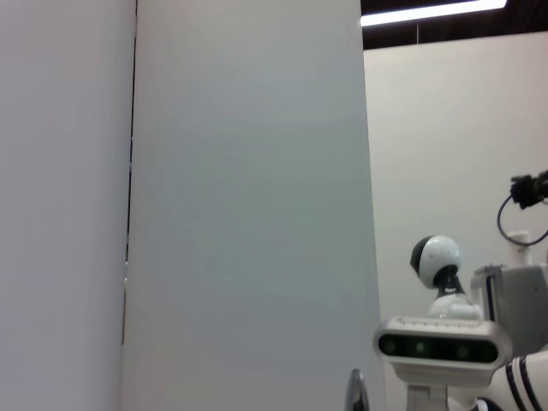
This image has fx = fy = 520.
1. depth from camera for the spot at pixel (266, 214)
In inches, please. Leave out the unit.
31.6
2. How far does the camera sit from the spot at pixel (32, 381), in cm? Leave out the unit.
59.4
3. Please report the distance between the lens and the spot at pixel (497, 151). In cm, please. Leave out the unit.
257.4
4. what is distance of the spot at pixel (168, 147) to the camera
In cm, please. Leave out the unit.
86.1
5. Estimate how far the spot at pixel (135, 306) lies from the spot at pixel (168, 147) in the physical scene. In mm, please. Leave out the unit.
260
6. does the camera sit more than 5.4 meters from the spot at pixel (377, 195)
No.
